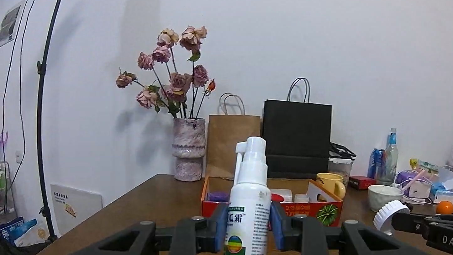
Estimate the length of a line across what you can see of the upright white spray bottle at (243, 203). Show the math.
Real size ≈ 2.5 cm
Opposite edges: (229, 202), (270, 207)
Size in the image = √((270 - 229)² + (207 - 202)²) = 41 px
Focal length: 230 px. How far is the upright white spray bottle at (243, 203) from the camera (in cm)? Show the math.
Depth = focal length · real size / size in the image = 230 · 2.5 / 41 = 14.0 cm
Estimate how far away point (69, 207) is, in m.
1.000
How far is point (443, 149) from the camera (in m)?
0.945
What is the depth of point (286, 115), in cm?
83.8
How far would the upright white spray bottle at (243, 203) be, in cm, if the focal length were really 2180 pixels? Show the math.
Depth = focal length · real size / size in the image = 2180 · 2.5 / 41 = 132.9 cm
